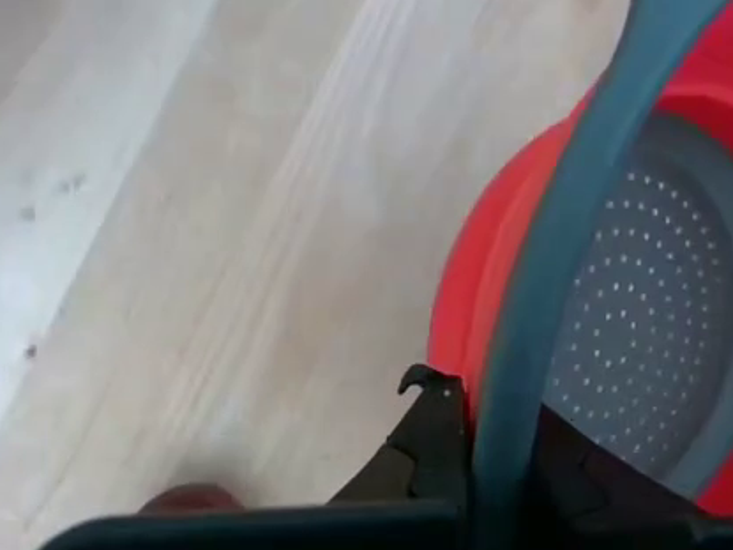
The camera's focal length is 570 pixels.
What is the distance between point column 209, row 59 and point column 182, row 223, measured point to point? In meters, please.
0.063 m
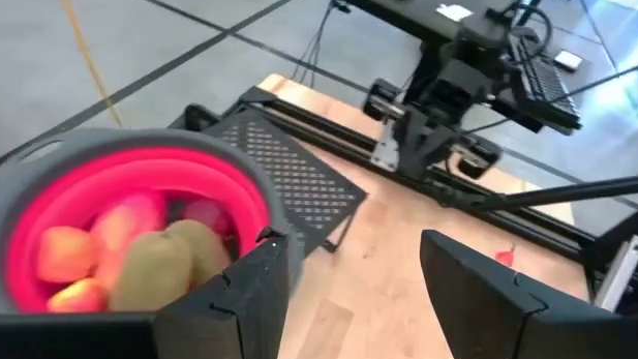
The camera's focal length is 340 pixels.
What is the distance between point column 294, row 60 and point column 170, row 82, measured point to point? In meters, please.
0.925 m
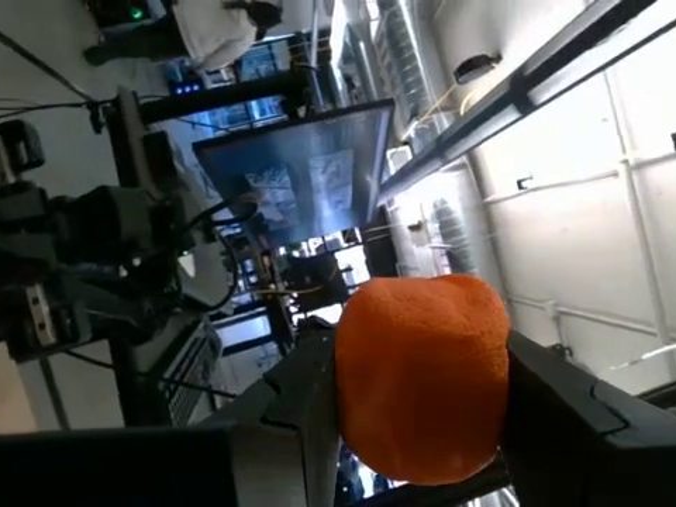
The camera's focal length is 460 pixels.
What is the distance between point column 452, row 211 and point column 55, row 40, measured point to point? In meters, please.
3.468 m
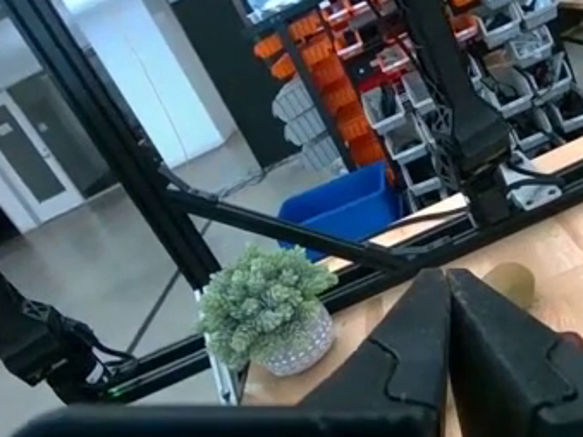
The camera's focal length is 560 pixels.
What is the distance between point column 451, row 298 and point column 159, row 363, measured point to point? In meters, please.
0.779 m
